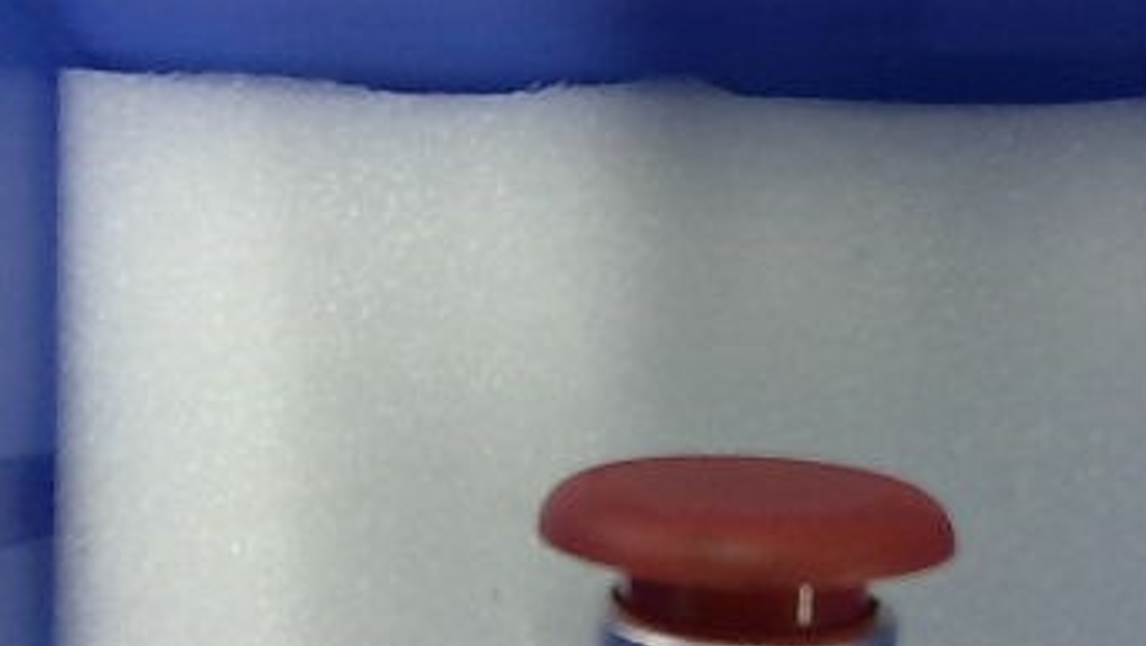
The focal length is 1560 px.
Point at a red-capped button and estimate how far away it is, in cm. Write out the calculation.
Position in the image: (751, 550)
Endpoints: (544, 536), (943, 560)
Size in the image = √((943 - 544)² + (560 - 536)²) = 400 px
Actual size ≈ 3.7 cm
Depth = focal length × actual size / size in the image = 1560 × 3.7 / 400 = 14.4 cm
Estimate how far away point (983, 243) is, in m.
0.212
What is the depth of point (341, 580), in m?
0.214
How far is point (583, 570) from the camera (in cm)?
21.3
